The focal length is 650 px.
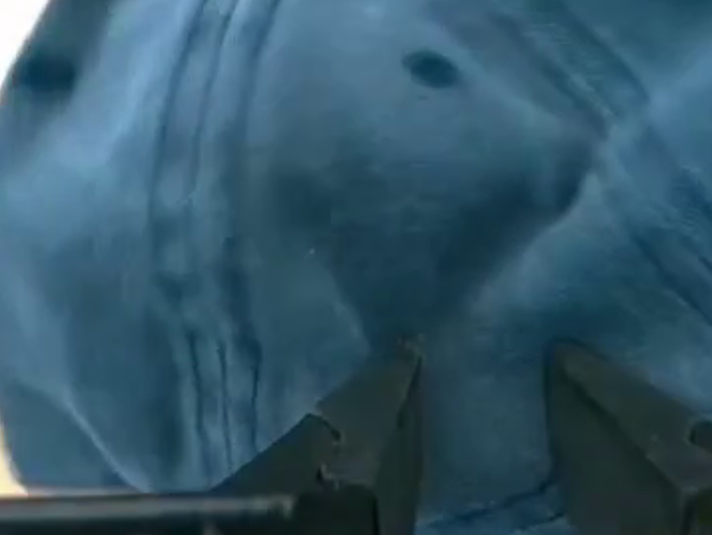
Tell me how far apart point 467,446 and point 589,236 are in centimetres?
4.2

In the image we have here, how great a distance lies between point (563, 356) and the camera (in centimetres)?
9.5

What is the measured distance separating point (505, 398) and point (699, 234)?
0.046 meters

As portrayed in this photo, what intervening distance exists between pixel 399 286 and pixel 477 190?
0.021 metres

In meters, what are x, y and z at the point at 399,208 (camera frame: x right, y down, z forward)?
(0.008, -0.010, 0.111)

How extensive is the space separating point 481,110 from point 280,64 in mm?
36

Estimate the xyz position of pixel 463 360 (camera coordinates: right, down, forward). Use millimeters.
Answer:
(19, 16, 110)

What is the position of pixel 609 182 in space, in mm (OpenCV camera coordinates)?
(46, -15, 112)

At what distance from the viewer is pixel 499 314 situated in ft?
0.361

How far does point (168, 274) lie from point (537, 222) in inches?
2.50

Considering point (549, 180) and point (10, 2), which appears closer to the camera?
point (549, 180)

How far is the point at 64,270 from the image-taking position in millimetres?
114

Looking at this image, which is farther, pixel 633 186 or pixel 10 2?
pixel 10 2

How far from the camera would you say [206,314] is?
0.363 ft

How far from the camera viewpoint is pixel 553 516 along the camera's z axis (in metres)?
0.109

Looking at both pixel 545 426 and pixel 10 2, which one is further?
pixel 10 2

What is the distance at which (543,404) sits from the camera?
0.108 metres

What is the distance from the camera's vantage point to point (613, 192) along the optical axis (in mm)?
111

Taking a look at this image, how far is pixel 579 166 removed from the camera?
0.113 m

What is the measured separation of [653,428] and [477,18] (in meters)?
0.082

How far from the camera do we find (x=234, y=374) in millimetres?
110
